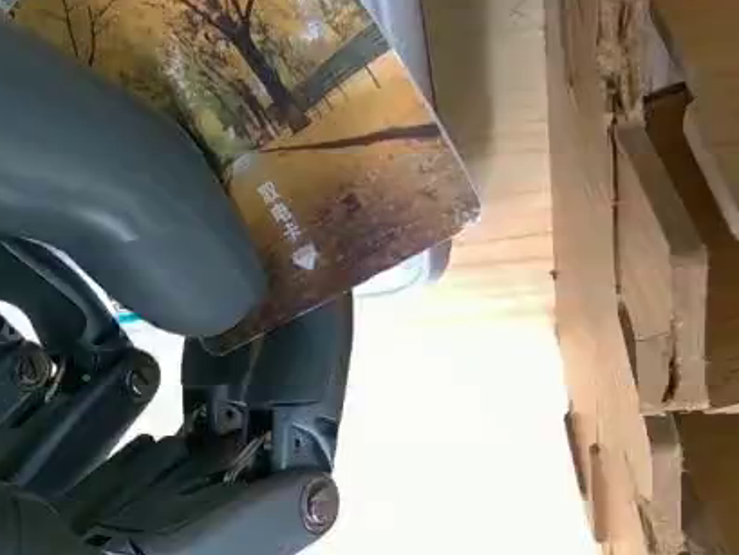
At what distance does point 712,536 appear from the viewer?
0.378ft

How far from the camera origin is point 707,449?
12.5 cm

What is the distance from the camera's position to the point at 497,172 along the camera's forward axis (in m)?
0.20

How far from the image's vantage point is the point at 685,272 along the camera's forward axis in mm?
96

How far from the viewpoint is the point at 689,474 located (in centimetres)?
12.2

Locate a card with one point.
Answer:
[221, 40]

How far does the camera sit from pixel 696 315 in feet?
0.32

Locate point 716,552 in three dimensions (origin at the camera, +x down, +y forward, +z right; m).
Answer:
(0.038, 0.113, 0.048)

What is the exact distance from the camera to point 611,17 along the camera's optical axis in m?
0.11

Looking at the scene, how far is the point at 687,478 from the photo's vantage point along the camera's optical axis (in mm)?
122
